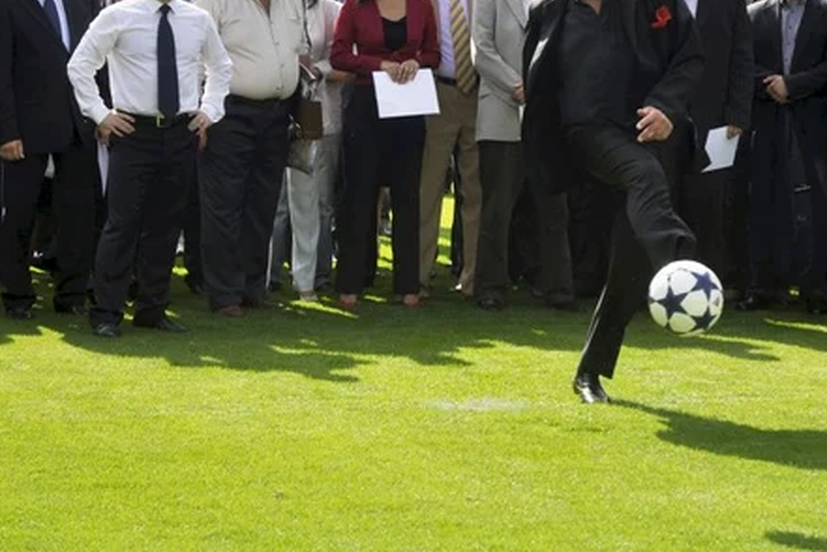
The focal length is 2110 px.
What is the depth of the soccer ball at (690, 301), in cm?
821.9
